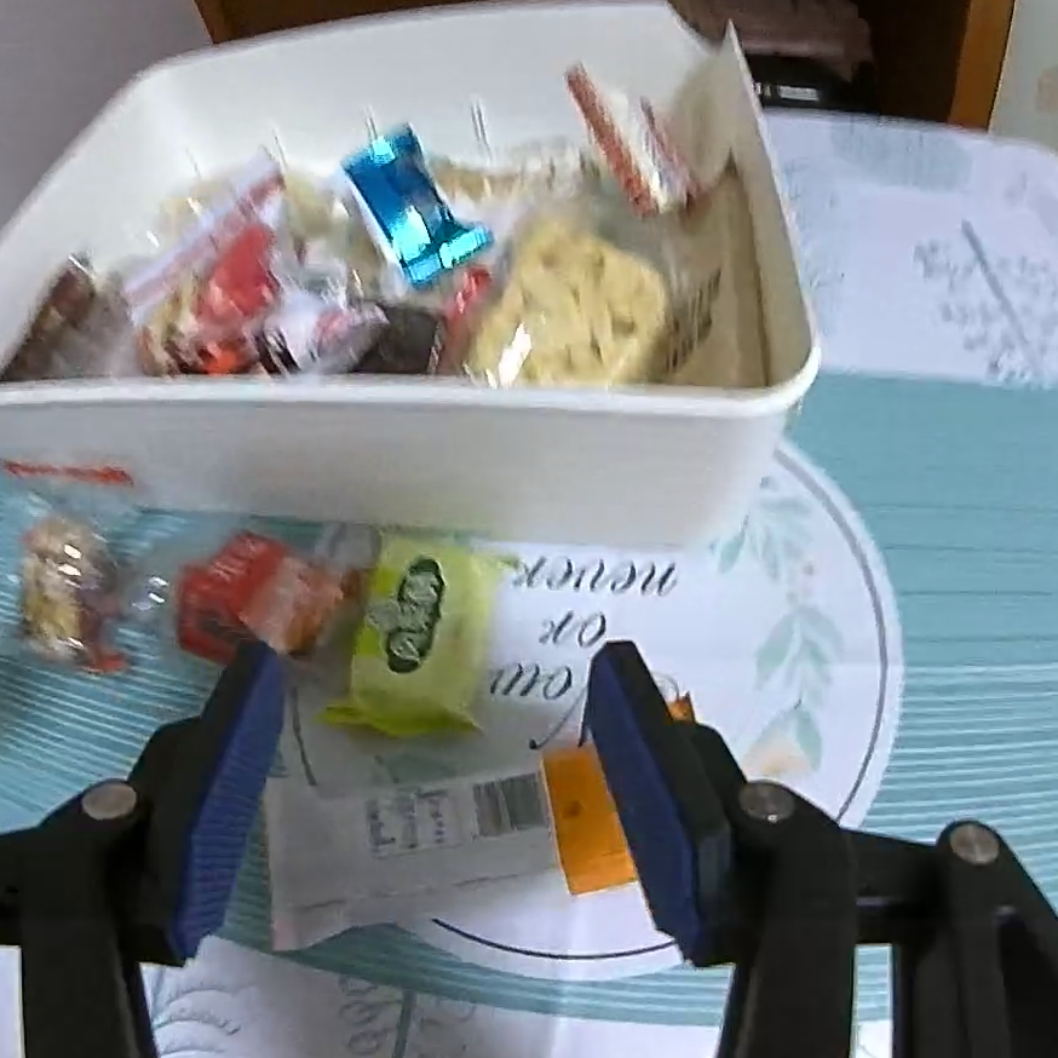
What would a ruler say the green packet seen at (429, 611) is, lengthwise?
(A) 3 cm (B) 4 cm (C) 9 cm (D) 6 cm
Answer: D
How far is the green packet seen at (429, 611) from me, looking through this camera?
(A) 22 cm (B) 48 cm
Answer: A
Quick check: width of the green packet seen at (429, 611)?
(A) 6 cm (B) 4 cm (C) 12 cm (D) 8 cm
Answer: B
Could you estimate how far the white bin seen at (657, 464) is from the camera?
(A) 19 cm (B) 32 cm (C) 11 cm (D) 6 cm
Answer: A
Calculate the distance from the green packet seen at (429, 611) to the white bin seen at (657, 464).
(A) 8 cm (B) 4 cm
Answer: A
